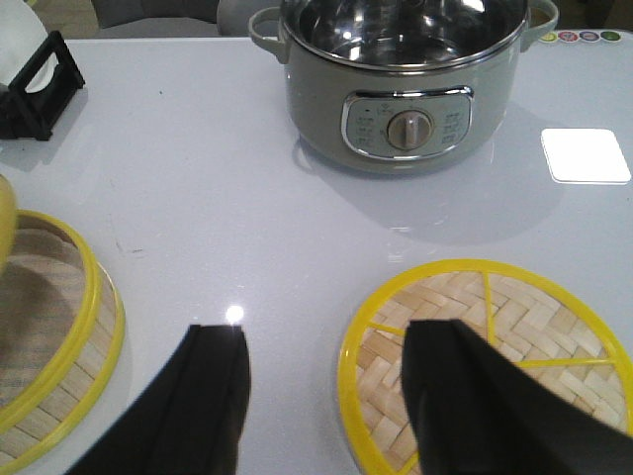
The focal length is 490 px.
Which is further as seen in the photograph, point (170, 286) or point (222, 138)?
point (222, 138)

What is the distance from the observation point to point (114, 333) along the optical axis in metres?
0.408

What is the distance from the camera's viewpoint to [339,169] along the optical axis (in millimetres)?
544

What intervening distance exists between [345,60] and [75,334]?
306 millimetres

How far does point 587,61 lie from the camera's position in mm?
648

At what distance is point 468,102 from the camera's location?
17.32 inches

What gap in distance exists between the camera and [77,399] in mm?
371

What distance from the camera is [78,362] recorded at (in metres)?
0.361

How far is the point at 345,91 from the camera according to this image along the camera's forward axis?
1.449ft

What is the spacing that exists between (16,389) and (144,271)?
14.1 cm

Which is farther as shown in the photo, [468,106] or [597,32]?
[597,32]

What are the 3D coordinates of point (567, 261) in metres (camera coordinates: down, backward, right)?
(0.033, -0.450, 0.233)

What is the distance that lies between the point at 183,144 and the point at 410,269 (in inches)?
12.52

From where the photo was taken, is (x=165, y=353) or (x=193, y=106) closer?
(x=165, y=353)

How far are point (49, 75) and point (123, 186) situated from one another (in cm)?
19.9

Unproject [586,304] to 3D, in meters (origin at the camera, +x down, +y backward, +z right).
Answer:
(0.067, -0.422, 0.234)

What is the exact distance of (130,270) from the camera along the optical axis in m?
0.471

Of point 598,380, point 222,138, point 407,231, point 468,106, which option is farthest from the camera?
point 222,138

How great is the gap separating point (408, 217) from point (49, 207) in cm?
38.4

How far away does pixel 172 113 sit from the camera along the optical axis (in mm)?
628

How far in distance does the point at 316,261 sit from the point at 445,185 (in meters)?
0.167

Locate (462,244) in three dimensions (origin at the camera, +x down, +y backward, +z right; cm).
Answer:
(1.8, -46.9, 14.3)

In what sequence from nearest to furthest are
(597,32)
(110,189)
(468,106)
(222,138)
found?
(468,106) → (110,189) → (222,138) → (597,32)
